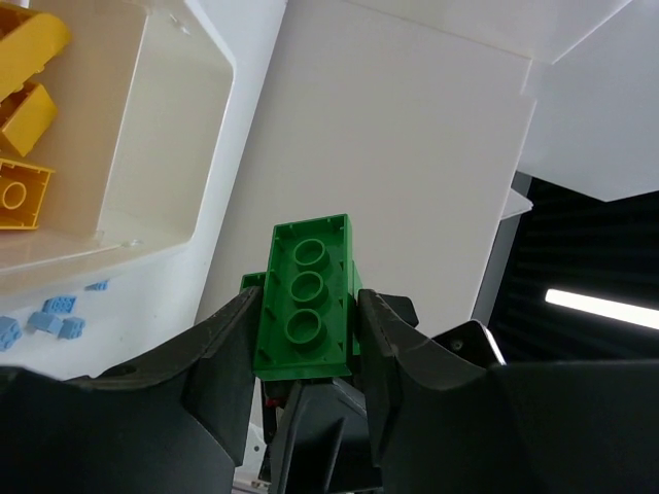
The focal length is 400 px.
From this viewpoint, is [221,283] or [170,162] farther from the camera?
[221,283]

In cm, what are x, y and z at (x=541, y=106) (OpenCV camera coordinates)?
(53.6, -37.5, 102.2)

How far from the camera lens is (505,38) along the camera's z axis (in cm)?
78.3

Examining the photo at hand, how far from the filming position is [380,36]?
80.2 cm

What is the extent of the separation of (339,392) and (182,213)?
0.207 meters

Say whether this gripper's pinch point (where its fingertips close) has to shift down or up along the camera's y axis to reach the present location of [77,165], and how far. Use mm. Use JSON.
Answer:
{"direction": "up", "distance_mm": 63}

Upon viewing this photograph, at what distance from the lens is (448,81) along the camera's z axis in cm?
81.1

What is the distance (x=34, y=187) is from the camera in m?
0.196

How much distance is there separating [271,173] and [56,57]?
60.1 cm

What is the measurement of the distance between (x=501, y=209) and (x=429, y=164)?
18.2cm

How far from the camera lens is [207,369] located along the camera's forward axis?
7.7 cm

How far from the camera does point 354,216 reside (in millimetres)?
816

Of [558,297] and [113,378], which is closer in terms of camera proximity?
[113,378]

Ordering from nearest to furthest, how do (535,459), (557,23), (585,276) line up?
(535,459) → (557,23) → (585,276)

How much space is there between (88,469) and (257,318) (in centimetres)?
8.7

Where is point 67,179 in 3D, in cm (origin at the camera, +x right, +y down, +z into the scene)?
(-14.2, -3.9, 21.4)

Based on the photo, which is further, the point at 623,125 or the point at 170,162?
the point at 623,125

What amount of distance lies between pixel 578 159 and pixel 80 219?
1464 millimetres

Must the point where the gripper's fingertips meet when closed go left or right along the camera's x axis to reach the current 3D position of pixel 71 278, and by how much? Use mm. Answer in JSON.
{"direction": "left", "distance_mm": 103}

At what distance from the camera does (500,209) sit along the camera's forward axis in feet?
2.756

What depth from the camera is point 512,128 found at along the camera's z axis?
83.0cm

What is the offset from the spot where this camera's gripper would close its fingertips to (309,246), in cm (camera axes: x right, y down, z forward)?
(-0.3, -1.9, 1.1)

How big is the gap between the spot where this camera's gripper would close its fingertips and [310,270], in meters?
0.011

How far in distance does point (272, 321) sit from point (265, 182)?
69.2cm

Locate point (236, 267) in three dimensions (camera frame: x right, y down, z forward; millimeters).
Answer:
(-192, 28, 811)

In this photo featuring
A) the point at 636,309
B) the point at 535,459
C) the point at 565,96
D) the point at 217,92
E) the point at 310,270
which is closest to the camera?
the point at 535,459

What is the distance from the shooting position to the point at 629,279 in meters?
2.692
